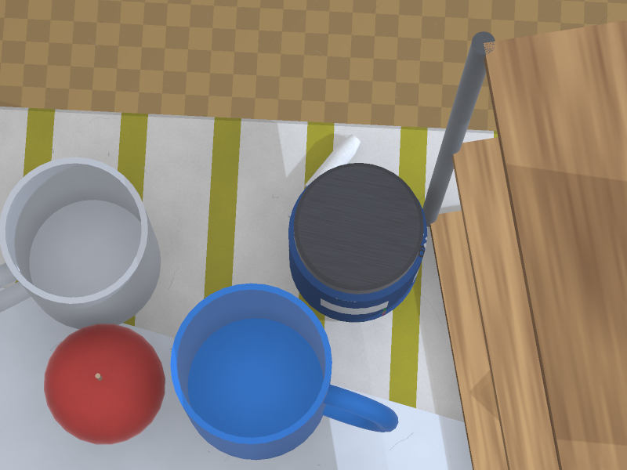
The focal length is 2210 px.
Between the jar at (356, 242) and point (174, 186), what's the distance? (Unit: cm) 14.5
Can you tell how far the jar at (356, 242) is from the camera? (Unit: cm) 104.6
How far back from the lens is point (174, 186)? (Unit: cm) 115.4
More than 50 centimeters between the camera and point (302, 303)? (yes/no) yes
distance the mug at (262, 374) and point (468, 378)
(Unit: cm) 10.5
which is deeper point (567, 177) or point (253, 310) point (253, 310)
